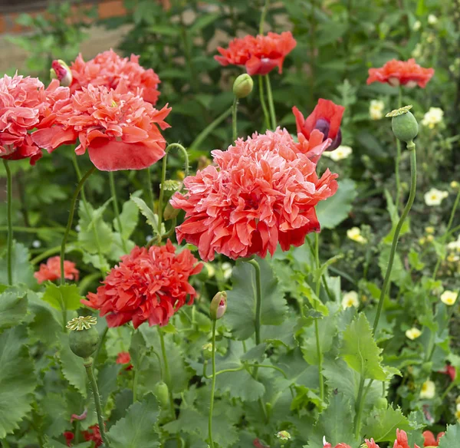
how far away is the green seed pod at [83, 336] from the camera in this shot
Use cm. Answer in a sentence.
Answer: The green seed pod at [83, 336] has a depth from the camera of 64.0 centimeters.
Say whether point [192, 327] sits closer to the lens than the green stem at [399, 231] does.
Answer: nope
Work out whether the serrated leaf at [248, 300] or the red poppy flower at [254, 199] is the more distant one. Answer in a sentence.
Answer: Checking the serrated leaf at [248, 300] against the red poppy flower at [254, 199], the farther from the camera turns out to be the serrated leaf.
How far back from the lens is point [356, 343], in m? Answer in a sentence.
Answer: In this image, the depth of point [356, 343] is roughly 0.701 meters.
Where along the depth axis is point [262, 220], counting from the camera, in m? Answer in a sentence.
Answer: The distance from the camera to point [262, 220] is 0.625 meters.
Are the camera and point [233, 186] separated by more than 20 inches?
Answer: yep
